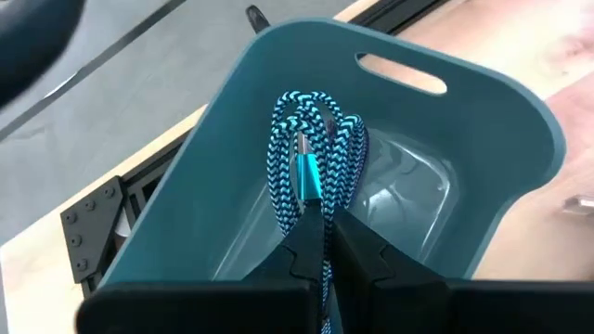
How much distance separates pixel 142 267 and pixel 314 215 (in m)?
0.11

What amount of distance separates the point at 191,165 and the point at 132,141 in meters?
1.52

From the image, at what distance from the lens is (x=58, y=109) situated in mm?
1693

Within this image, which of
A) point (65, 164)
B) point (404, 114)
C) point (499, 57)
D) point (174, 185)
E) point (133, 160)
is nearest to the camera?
point (174, 185)

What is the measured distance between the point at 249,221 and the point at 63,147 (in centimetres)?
187.6

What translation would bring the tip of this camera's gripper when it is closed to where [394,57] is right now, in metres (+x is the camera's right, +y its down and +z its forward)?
(0.034, -0.070, 0.027)

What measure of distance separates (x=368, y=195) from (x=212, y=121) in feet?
0.35

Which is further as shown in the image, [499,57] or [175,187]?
[499,57]

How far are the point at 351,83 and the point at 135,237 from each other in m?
0.14

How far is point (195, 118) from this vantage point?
0.828 feet

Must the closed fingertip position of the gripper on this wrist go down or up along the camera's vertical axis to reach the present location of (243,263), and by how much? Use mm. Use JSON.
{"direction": "down", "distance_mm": 43}

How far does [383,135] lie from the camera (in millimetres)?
198

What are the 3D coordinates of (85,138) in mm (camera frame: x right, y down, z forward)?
(-1123, -166, 1569)

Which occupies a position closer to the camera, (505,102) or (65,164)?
(505,102)

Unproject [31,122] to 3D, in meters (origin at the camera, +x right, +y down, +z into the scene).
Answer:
(-1.566, -0.277, 1.739)

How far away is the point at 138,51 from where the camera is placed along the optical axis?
1.60 m

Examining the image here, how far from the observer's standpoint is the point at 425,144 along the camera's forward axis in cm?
18.6

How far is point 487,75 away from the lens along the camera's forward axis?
0.383ft

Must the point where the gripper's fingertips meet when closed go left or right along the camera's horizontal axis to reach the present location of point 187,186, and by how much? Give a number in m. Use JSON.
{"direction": "left", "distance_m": 0.069}

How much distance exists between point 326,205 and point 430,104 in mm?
89

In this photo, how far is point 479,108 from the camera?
0.13 m

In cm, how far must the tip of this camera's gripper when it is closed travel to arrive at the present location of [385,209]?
9.2

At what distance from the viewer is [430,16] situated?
215mm

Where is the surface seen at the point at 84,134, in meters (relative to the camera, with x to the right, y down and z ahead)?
(-1.135, -0.187, 1.579)

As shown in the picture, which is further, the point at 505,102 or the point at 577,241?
the point at 577,241

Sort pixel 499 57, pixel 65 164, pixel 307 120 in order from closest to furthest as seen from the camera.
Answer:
1. pixel 307 120
2. pixel 499 57
3. pixel 65 164

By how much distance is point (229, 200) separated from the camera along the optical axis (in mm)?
188
